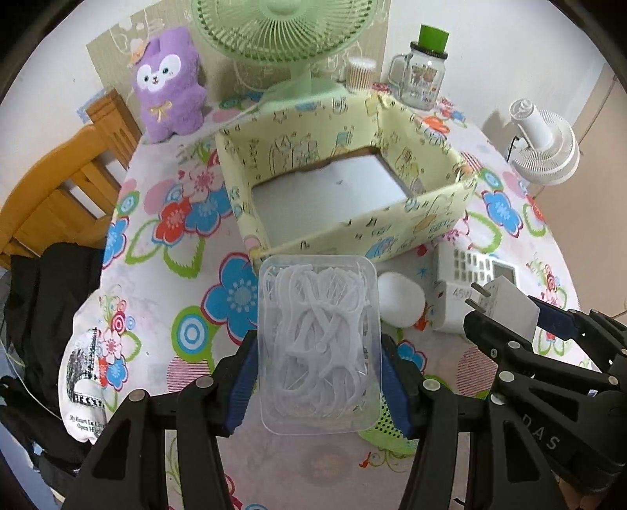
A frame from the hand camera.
Is the spot at (179, 122) more in the foreground than the spot at (504, 380)?
A: No
B: Yes
Answer: A: No
Looking at this photo, is the spot at (114, 266) or the spot at (419, 108) farther from where the picture was taken?
A: the spot at (419, 108)
B: the spot at (114, 266)
Answer: A: the spot at (419, 108)
The spot at (120, 261) is how far from the camera?
A: 24.7 cm
B: 51.0 cm
Answer: A: 24.7 cm
If I drew a straight line from the spot at (120, 261) to the spot at (149, 159), how long would it be?
A: 43.8 cm
B: 20.8 cm
Answer: B: 20.8 cm
What's the distance from my viewpoint to the spot at (180, 258)?
A: 48.3 cm
B: 185.3 cm
C: 94.6 cm
D: 24.6 cm
Answer: D: 24.6 cm
